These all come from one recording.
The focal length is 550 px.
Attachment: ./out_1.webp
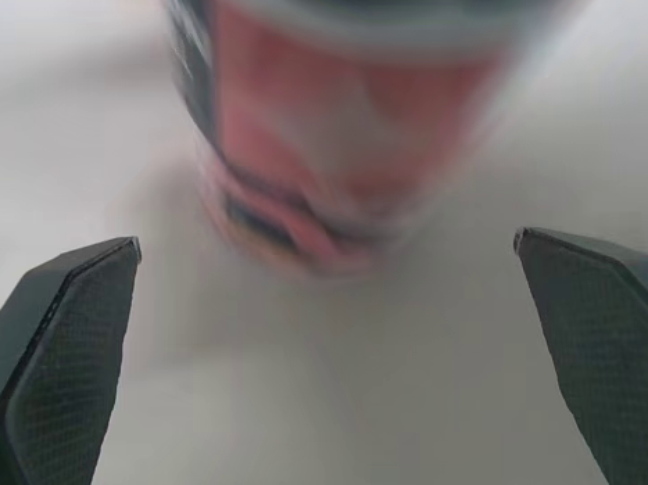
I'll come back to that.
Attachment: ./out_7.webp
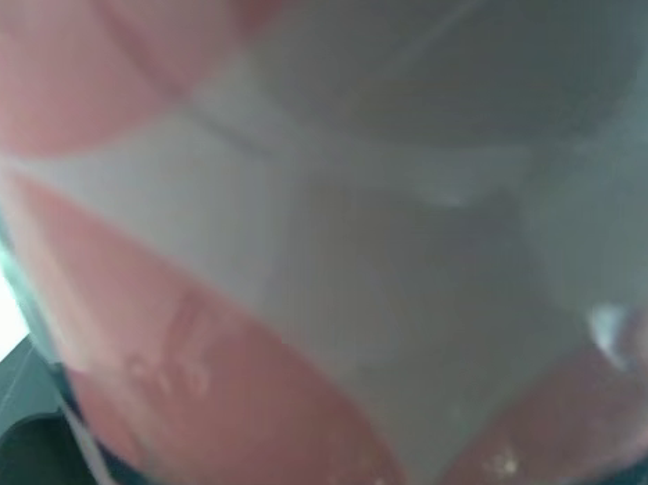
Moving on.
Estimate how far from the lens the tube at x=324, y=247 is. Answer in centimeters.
In camera coordinates, the tube at x=324, y=247 has a depth of 4.2 cm.
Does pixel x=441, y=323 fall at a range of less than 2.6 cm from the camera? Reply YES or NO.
NO
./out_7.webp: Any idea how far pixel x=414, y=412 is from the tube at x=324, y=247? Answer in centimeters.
distance from pixel x=414, y=412 to the tube at x=324, y=247 is roughly 1.8 cm
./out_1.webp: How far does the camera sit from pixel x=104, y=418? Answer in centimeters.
From where the picture was taken, pixel x=104, y=418 is about 8.0 cm away.
